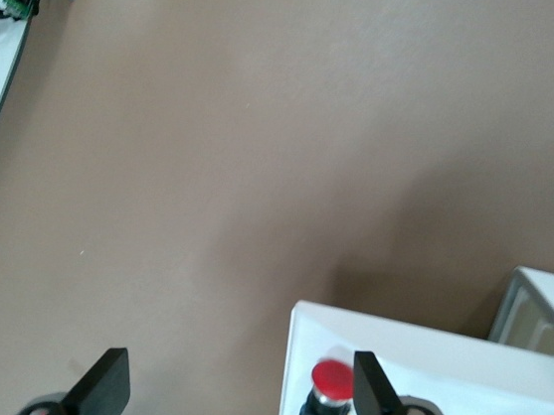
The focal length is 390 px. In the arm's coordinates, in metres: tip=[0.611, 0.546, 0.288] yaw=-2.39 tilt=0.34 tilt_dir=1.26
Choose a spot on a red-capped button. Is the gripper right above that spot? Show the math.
Red-capped button: pixel (332, 377)
Spot straight below the gripper: (334, 205)
Offset right in the picture ~ 0.023 m
Offset up in the picture ~ -0.106 m
Picture right, in the arm's axes = (cos(yaw), sin(yaw)) = (cos(-2.39), sin(-2.39)) = (-0.731, -0.683)
Picture up, in the arm's axes = (-sin(yaw), cos(yaw)) = (0.683, -0.731)
Move = offset right * picture right + offset up * picture up = 0.023 * (-0.731, -0.683) + (-0.106) * (0.683, -0.731) = (-0.089, 0.062) m
Target = tip + move = (0.611, 0.546) + (-0.089, 0.062) = (0.522, 0.608) m
Length of the move = sqrt((-0.089)**2 + 0.062**2) = 0.108 m
Lined up (within 0.02 m)? 0.108 >= 0.02, so no
